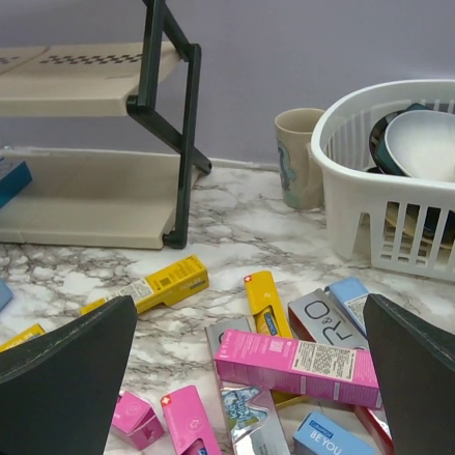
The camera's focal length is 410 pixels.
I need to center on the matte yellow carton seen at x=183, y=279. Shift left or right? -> left
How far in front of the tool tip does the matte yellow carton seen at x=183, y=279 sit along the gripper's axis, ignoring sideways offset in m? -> 0.226
